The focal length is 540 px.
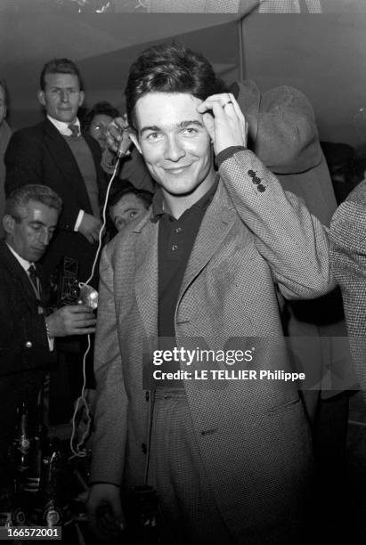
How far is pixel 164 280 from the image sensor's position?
1.41 m

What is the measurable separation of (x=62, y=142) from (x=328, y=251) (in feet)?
7.19

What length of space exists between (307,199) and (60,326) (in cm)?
133

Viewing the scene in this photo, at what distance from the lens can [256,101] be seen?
1662mm

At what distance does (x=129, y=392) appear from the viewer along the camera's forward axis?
4.68ft

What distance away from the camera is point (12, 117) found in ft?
14.2

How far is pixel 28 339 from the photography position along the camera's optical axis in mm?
2469

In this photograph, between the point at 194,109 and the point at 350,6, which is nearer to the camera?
the point at 194,109

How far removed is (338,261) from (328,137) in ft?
8.70

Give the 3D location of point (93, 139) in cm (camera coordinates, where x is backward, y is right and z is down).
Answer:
(-318, -53, -79)

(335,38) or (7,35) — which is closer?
(335,38)

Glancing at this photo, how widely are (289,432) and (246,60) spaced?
3448mm

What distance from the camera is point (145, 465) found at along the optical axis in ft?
4.49

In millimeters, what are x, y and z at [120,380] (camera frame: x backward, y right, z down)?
(-1505, -175, 304)

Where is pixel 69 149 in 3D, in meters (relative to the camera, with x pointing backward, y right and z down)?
(-2.98, -0.64, -0.69)

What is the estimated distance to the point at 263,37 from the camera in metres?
3.87

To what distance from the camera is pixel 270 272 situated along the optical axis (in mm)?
1249

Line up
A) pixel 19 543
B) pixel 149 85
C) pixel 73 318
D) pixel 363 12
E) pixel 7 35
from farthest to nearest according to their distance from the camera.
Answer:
1. pixel 7 35
2. pixel 363 12
3. pixel 73 318
4. pixel 19 543
5. pixel 149 85

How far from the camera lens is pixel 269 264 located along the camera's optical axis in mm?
1190

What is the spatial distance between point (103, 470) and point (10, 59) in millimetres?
3548

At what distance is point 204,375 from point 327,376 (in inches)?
24.9

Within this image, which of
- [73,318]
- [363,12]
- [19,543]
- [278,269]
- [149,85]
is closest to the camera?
[278,269]

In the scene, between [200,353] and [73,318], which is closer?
[200,353]
